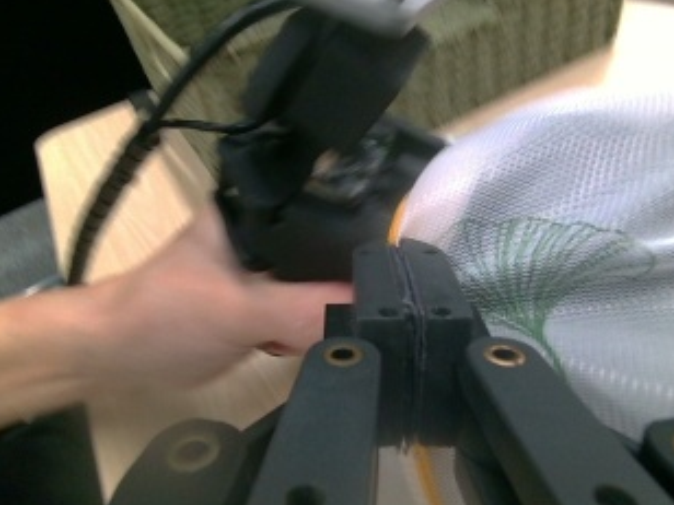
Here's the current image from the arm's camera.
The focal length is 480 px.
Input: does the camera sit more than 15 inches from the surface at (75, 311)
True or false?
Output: false
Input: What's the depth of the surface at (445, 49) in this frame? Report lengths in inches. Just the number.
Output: 13.2
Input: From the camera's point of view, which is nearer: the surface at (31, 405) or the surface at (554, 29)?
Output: surface at (31, 405)
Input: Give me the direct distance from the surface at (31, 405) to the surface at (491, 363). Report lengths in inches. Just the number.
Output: 8.2
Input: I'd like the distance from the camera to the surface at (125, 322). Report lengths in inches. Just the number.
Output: 6.8
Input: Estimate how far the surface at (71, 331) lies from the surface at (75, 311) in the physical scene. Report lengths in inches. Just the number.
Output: 0.3
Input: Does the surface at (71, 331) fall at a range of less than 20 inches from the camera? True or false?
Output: true
